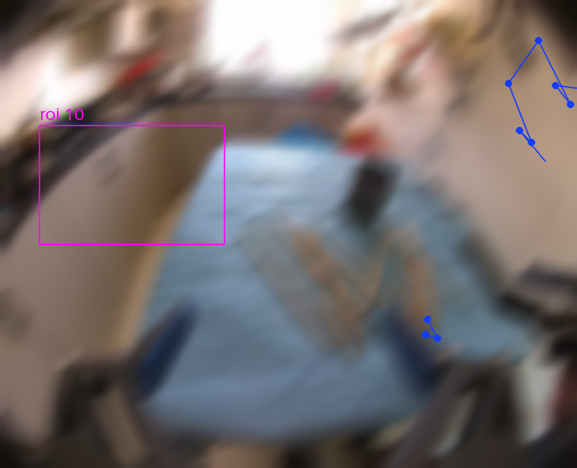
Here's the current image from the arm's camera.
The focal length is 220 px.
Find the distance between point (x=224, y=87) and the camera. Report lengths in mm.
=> About 1470 mm.
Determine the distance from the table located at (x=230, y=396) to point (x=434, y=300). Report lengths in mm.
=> About 309 mm.
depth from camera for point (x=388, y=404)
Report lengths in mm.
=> About 171 mm.
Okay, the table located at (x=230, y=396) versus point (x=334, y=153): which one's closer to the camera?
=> The table located at (x=230, y=396).
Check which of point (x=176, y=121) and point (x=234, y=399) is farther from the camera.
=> Point (x=176, y=121).
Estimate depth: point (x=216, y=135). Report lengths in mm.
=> About 1408 mm.
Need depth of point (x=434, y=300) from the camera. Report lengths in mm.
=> About 281 mm.
